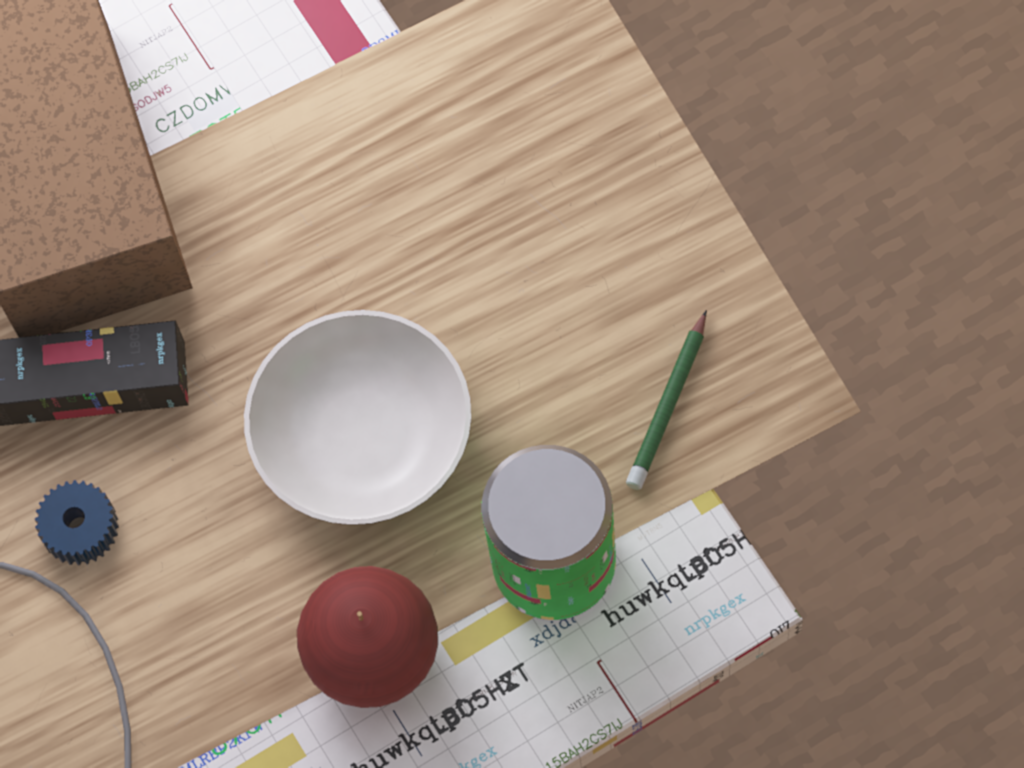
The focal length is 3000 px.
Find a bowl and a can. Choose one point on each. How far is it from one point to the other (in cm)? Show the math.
Bowl: at (357, 417), depth ≈ 182.5 cm
Can: at (550, 531), depth ≈ 168.1 cm
Offset in the image plane ≈ 13.1 cm
Depth offset = 182.5 − 168.1 = 14.4 cm
Straight-line distance = √(offset in the image plane² + depth offset²) = √(13.1² + 14.4²) = 19.5 cm
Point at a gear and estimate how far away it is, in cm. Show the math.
Position in the image: (82, 536)
Opposite edges: (44, 543), (110, 501)
Apparent span = √((110 − 44)² + (543 − 501)²) = 78 px
Physical span ≈ 4.7 cm
Distance from the camera = focal length × physical span ÷ apparent span = 3000 × 4.7 ÷ 78 = 180.8 cm
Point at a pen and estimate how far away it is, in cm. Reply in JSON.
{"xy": [666, 405], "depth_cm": 181.1}
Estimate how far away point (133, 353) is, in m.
1.81
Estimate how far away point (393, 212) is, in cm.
187.6
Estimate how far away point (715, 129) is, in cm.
266.9
